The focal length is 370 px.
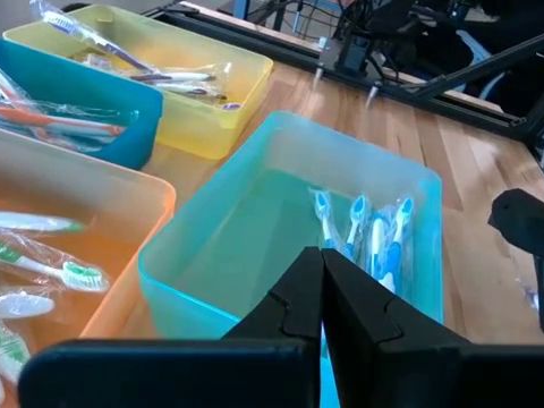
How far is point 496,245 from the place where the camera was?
42.7cm

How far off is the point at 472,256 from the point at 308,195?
195 millimetres

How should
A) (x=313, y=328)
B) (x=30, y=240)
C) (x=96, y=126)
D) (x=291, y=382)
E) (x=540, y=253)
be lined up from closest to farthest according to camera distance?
(x=291, y=382) < (x=313, y=328) < (x=30, y=240) < (x=540, y=253) < (x=96, y=126)

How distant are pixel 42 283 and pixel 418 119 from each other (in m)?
0.63

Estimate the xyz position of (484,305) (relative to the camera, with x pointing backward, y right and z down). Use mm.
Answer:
(-348, 208, 99)

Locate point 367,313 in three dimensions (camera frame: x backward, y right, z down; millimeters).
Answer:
(-66, 18, 20)

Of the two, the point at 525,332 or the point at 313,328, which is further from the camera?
the point at 525,332

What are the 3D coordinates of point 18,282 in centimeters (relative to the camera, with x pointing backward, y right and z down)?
(-25.0, -17.0, 5.3)

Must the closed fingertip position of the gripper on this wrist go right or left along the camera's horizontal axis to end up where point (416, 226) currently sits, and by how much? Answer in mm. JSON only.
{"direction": "right", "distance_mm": 129}

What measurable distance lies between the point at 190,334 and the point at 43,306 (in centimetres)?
9.7

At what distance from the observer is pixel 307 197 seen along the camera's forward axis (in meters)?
0.41

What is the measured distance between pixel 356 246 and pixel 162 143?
0.801 ft

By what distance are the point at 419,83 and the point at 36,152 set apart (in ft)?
2.20

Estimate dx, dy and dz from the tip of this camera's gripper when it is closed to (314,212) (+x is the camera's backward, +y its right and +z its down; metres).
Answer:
(-0.284, 0.031, -0.011)

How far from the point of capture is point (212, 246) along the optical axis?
0.33 meters

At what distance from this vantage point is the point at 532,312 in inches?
13.94

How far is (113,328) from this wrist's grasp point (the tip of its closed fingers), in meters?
0.18

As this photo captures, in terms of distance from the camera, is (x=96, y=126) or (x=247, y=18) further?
(x=247, y=18)

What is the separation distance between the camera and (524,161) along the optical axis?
0.64m

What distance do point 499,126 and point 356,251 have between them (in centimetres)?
53.9

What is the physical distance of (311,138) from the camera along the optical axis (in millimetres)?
407

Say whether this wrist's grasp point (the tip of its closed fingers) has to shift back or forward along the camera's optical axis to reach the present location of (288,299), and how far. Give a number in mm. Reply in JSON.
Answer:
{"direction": "back", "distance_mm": 36}

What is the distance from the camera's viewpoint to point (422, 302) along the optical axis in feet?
0.88

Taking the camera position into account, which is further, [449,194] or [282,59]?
[282,59]

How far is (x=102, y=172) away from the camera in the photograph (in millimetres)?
277

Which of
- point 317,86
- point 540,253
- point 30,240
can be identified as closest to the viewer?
point 30,240

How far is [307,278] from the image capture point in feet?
0.27
